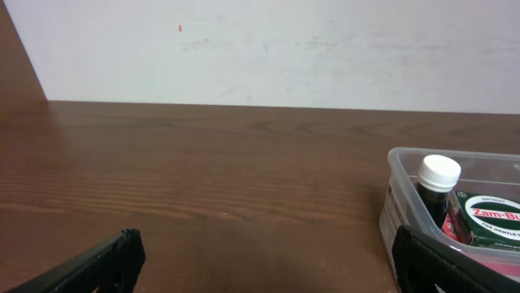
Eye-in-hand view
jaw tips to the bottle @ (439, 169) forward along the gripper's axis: 12.0 centimetres
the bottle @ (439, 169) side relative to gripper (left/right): right
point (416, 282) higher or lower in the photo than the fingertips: lower
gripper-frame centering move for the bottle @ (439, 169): right 15.0 centimetres and down 4.2 centimetres
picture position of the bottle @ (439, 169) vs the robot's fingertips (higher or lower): higher
